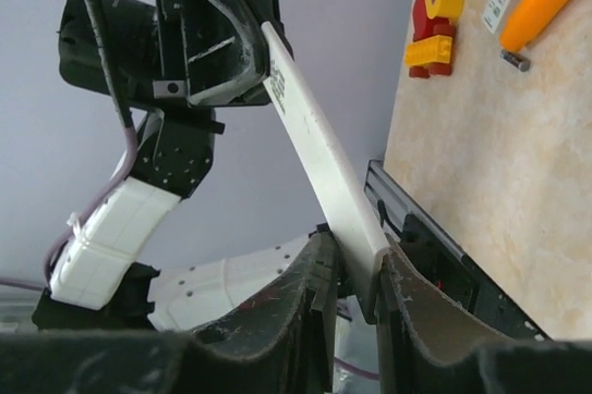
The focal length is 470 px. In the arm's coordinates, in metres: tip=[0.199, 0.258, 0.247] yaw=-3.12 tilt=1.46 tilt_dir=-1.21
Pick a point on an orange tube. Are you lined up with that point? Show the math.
Orange tube: pixel (534, 8)
Where the gripper would land if it went straight down: (355, 238)
Error right in the picture ≈ -0.124 m (measured in the arm's xy plane; from this camera angle, the point appears right of the landing spot)
Error up in the picture ≈ 0.237 m
Picture right, in the arm's axes = (cos(yaw), sin(yaw)) = (cos(-3.12), sin(-3.12)) = (-1.000, -0.022)
Picture up, in the arm's axes = (-sin(yaw), cos(yaw)) = (0.022, -1.000)
Move = error right · picture right + error up · picture up = -0.124 · (-1.000, -0.022) + 0.237 · (0.022, -1.000) = (0.129, -0.234) m
Target = tip + move = (0.199, 0.258) + (0.129, -0.234) = (0.328, 0.024) m
Distance to move = √(0.129² + (-0.234)²) = 0.267 m
Lined up (within 0.02 m)? 0.267 ≥ 0.02, so no
